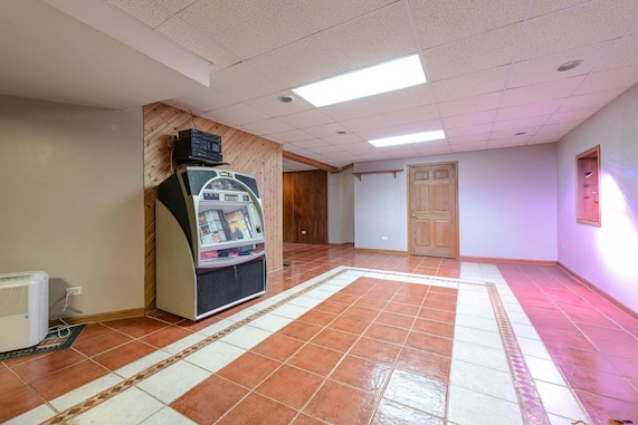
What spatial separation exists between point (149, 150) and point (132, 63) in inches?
48.5

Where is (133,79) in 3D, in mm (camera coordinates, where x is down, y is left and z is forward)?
(-1178, 1657, 2286)

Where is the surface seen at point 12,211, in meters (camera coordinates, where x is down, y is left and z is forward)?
(-0.01, 2.93, 2.34)

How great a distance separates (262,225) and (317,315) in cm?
139

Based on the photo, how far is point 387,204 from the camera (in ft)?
23.9

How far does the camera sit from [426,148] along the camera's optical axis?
6116 mm

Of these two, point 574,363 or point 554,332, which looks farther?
point 554,332

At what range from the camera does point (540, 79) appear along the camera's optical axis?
2.95m

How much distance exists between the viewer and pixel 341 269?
5319 millimetres

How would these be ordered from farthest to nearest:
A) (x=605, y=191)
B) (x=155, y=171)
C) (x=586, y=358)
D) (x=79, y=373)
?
(x=605, y=191)
(x=155, y=171)
(x=586, y=358)
(x=79, y=373)

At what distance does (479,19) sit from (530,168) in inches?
203

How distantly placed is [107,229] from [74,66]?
63.6 inches

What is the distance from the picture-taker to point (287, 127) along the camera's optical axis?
433cm

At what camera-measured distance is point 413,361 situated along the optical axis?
2060 mm

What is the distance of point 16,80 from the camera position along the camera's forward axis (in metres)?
2.11

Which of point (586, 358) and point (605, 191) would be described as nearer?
point (586, 358)

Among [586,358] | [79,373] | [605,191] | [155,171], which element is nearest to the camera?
[79,373]

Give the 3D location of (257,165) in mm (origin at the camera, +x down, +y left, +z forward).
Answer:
(-844, 1136, 4742)

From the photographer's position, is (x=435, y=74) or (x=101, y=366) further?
(x=435, y=74)

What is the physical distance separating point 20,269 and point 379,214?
680 centimetres

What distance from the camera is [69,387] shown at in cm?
165

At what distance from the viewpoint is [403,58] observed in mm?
2499

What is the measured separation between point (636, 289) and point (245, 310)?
4.33 metres
